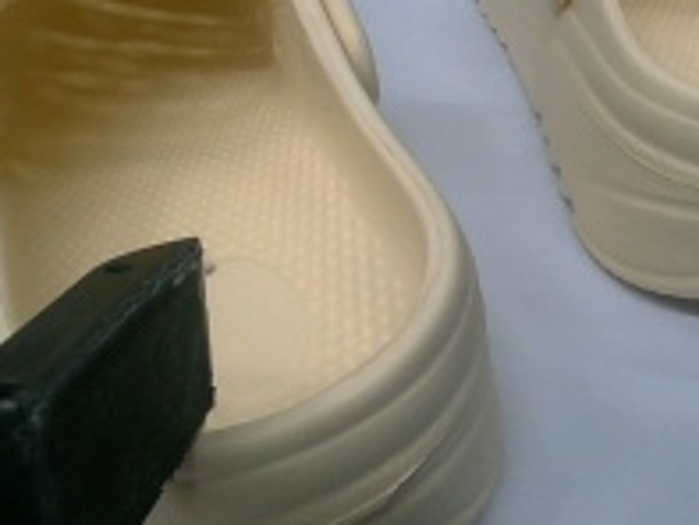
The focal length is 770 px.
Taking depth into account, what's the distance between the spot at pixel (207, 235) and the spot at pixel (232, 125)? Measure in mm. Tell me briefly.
Around 50 mm, point to point.

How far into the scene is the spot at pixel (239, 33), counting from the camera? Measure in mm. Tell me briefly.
About 257 mm from the camera.

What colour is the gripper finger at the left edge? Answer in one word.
Black

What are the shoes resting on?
A pale bluish surface

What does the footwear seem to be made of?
It seems to be made of moulded foam or rubber.

